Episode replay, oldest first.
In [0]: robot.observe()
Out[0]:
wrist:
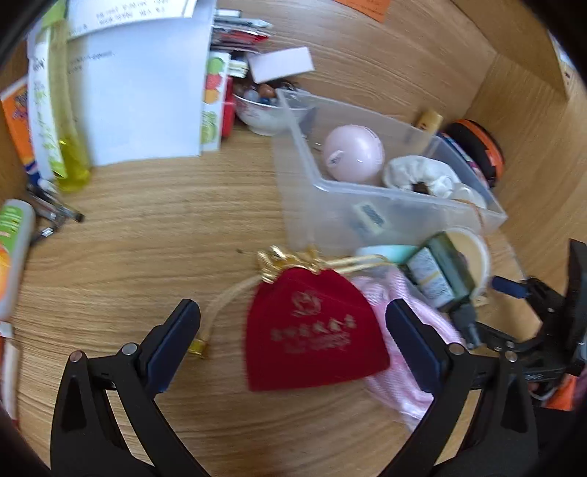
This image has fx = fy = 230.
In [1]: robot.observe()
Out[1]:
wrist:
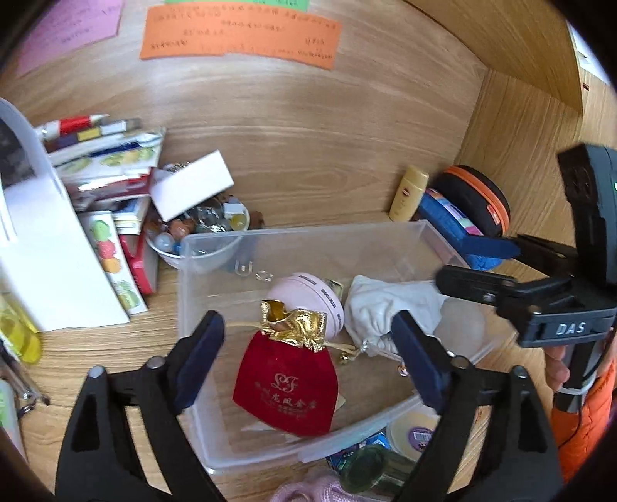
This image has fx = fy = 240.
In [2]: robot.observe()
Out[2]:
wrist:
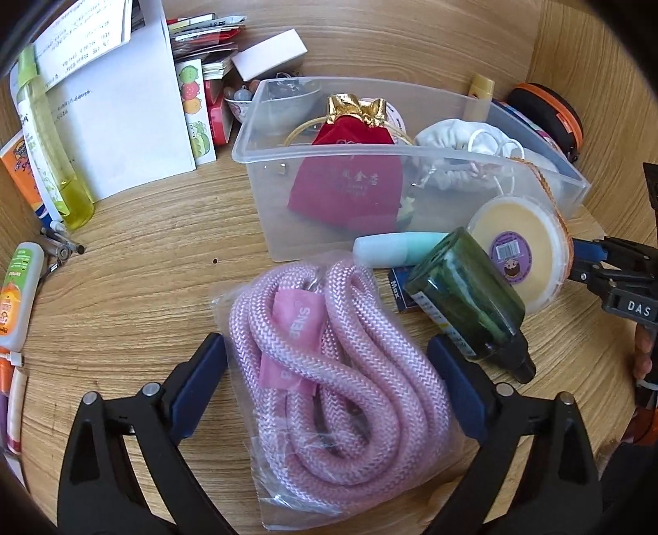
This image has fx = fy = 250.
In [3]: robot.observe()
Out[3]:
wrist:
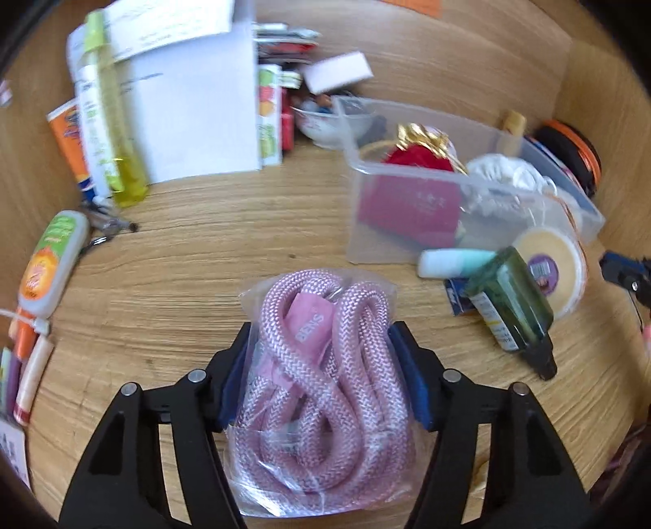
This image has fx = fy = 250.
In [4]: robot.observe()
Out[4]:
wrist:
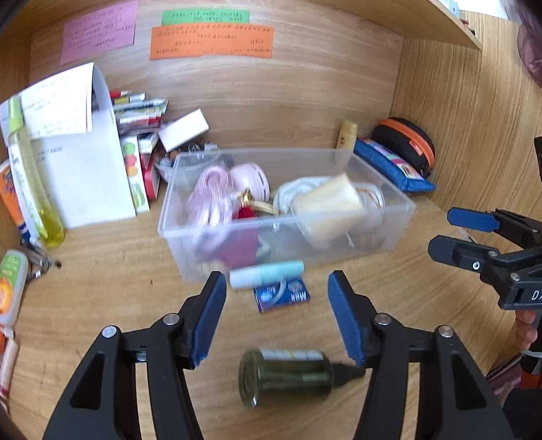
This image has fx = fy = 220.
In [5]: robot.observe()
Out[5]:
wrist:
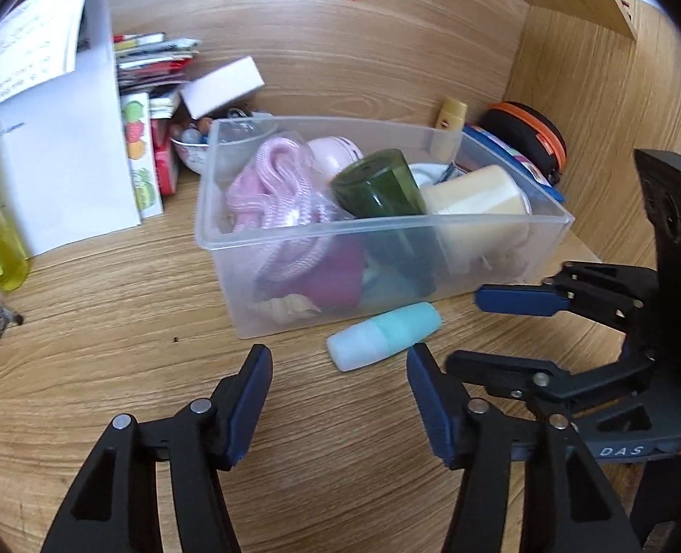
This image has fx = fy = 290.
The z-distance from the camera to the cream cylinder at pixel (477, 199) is 15.8 cm.
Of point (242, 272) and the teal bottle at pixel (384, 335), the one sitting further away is the teal bottle at pixel (384, 335).
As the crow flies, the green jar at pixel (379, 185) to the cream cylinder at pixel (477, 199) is 7.2 cm.
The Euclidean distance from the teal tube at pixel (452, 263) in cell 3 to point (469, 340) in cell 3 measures 5.0 cm.
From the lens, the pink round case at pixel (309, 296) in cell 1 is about 16.8 cm away.
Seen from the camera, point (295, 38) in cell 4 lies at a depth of 30.3 cm.
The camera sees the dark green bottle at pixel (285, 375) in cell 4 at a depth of 10.5 cm.
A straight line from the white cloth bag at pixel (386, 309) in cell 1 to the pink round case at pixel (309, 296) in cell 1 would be 6.0 cm long.
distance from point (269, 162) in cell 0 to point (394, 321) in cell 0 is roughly 19.7 cm
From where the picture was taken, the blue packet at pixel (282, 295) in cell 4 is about 19.7 cm away.
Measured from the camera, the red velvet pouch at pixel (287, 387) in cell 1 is 12.5 cm away.
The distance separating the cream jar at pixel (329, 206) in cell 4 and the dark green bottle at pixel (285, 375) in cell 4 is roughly 15.3 cm.
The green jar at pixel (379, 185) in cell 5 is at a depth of 13.1 cm.
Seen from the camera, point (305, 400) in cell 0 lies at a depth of 10.4 cm.
